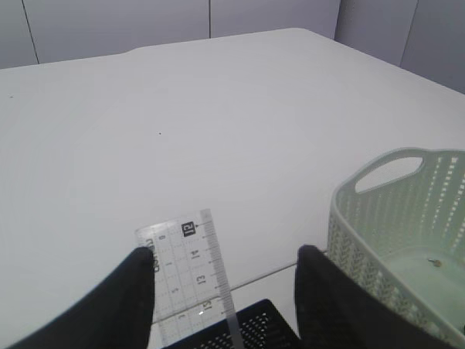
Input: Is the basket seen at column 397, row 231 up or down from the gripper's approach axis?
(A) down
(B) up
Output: A
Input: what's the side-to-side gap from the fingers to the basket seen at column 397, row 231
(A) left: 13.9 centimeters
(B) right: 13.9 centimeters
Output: B
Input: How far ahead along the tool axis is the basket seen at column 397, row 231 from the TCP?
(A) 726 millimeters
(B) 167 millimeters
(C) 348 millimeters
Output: B
